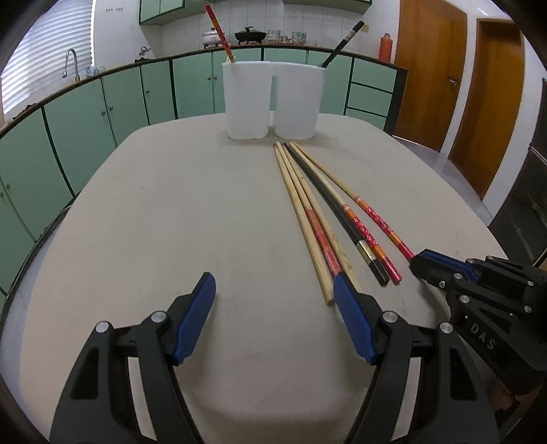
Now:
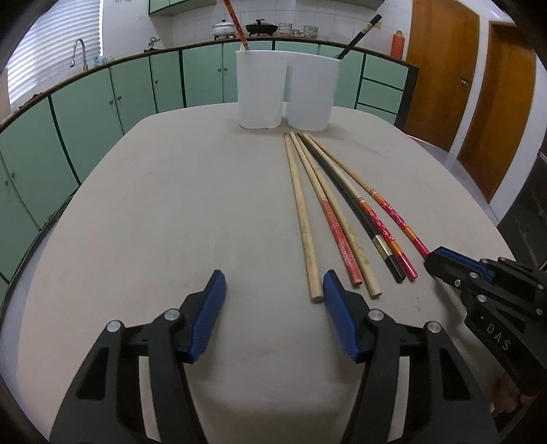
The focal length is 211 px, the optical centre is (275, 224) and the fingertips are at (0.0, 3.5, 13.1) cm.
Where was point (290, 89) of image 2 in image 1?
[276, 98]
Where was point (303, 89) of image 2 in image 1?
[288, 99]
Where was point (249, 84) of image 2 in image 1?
[236, 96]
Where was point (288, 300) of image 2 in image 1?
[282, 305]
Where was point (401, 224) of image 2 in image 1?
[386, 229]
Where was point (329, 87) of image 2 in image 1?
[315, 95]
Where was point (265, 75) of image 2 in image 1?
[251, 87]
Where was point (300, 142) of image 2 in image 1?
[285, 151]
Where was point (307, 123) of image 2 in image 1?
[294, 133]
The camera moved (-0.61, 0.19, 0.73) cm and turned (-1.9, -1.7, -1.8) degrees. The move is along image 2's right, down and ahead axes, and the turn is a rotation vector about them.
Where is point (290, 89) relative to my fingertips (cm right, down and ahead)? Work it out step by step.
Same point in image 1: (276, 98)
Lens distortion: too large to triangulate
Estimated depth ≈ 25.8 cm
Right of the camera ≈ 2.2 cm
Down from the camera ≈ -19.4 cm
From the fingertips = (right, down, depth) - fingertips = (2.2, -19.4, 25.8) - (0.0, 3.5, 13.1) = (2.2, -22.9, 12.7) cm
Would closing now pinch that exact spot? no
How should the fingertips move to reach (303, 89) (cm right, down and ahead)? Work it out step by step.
Same point in image 1: (288, 99)
Lens distortion: too large to triangulate
Estimated depth ≈ 25.0 cm
Right of the camera ≈ 3.9 cm
Down from the camera ≈ -19.0 cm
From the fingertips = (right, down, depth) - fingertips = (3.9, -19.0, 25.0) - (0.0, 3.5, 13.1) = (3.9, -22.5, 11.9) cm
Would closing now pinch that exact spot? no
